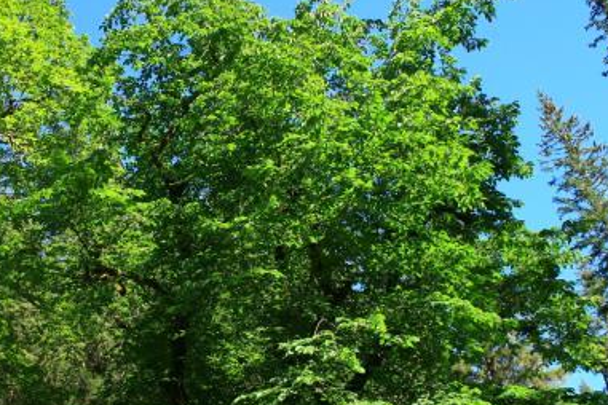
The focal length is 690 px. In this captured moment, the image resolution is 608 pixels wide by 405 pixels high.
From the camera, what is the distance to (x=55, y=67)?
13.0 meters

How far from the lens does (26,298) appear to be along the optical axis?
1392cm

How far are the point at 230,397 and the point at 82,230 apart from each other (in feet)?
13.7

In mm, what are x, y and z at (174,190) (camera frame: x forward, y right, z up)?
(13802, -2633, 247)

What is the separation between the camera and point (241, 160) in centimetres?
1238

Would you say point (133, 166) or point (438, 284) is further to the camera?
point (133, 166)

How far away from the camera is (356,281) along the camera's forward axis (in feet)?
41.9

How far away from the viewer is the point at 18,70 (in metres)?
12.8

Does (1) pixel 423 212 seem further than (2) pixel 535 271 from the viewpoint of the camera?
No

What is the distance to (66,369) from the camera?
19.5 meters

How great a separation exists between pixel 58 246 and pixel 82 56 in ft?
14.1

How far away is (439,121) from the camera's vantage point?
38.9ft

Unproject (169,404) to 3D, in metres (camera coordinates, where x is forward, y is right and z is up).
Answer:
(13.36, -2.68, -4.05)

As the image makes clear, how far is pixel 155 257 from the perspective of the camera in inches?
506

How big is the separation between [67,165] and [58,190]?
1.65 ft

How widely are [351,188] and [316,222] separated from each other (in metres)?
1.19

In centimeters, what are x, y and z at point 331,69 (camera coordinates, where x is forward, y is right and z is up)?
(1376, 49, 258)

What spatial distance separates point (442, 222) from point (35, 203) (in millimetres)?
7187

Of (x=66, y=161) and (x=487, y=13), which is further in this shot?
(x=487, y=13)

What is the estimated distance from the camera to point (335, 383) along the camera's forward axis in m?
10.4

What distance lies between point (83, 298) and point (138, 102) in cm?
412
